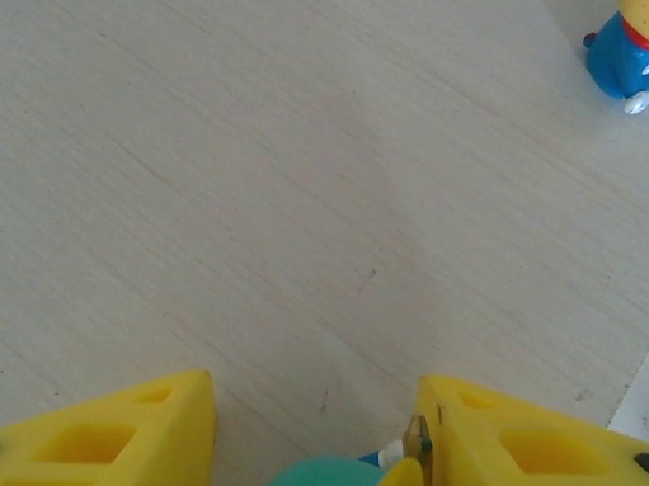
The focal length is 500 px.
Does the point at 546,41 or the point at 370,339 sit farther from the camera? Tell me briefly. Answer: The point at 546,41.
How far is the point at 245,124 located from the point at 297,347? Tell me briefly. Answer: About 5.1 centimeters, straight-line.
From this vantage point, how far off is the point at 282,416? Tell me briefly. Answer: I'd estimate 9.4 centimeters.
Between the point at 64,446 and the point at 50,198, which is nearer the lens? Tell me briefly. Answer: The point at 64,446, by the look of it.
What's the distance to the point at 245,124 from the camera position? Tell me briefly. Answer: Looks like 11.2 centimeters.
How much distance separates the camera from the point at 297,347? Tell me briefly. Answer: 9.8 centimeters or so.
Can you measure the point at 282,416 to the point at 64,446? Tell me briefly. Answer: It comes to 3.9 centimeters.
